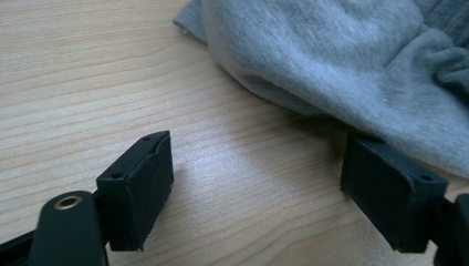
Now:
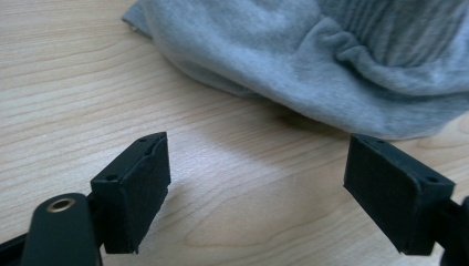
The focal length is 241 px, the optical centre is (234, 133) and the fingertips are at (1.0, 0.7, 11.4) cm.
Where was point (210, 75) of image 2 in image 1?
[275, 91]
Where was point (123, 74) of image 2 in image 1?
[173, 83]
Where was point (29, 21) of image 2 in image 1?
[78, 22]
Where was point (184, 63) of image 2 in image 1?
[247, 77]
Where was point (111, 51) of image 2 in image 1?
[160, 56]
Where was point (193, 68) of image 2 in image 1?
[256, 82]
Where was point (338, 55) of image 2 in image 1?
[443, 75]
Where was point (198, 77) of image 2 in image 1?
[260, 92]
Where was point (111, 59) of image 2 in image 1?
[160, 65]
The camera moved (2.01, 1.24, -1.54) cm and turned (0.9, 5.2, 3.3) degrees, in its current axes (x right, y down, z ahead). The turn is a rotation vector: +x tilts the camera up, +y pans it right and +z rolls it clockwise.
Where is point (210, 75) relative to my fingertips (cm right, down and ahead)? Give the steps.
Match in image 1: (275, 91)
Lens distortion: small
Without the rotation = (275, 91) rotated by (-0.9, -5.2, -3.3) degrees = (250, 94)
Parallax in x = 250 - 210 = 40 px
Pixels from centre = 250 - 234 = 16 px
Depth = (focal length · move right - pixels from centre · move ahead) / parallax = (241 · 2.01 - 16 · (-1.54)) / 40 = (484.41 - (-24.64)) / 40 = 509.05 / 40 = 12.7 cm
Right of the camera = (x - centre x) · depth / focal length = (210 - 234) · 12.7 / 241 = -1.3 cm
Down from the camera = (y - centre y) · depth / focal length = (75 - 133) · 12.7 / 241 = -3.1 cm
From the fingertips = (right, down, depth) - fingertips = (-1.3, -3.1, 12.7) - (1.0, 0.7, 11.4) = (-2.3, -3.8, 1.3) cm
Would the fingertips close on that exact spot? no
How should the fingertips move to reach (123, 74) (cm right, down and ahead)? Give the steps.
Match in image 1: (173, 83)
Lens distortion: small
Without the rotation = (173, 83) rotated by (-0.9, -5.2, -3.3) degrees = (147, 90)
Parallax in x = 147 - 123 = 24 px
Pixels from centre = 147 - 234 = -87 px
Depth = (focal length · move right - pixels from centre · move ahead) / parallax = (241 · 2.01 - (-87) · (-1.54)) / 24 = (484.41 - 133.98) / 24 = 350.43 / 24 = 14.6 cm
Right of the camera = (x - centre x) · depth / focal length = (123 - 234) · 14.6 / 241 = -6.7 cm
Down from the camera = (y - centre y) · depth / focal length = (74 - 133) · 14.6 / 241 = -3.6 cm
From the fingertips = (right, down, depth) - fingertips = (-6.7, -3.6, 14.6) - (1.0, 0.7, 11.4) = (-7.7, -4.3, 3.2) cm
Would the fingertips close on that exact spot? no
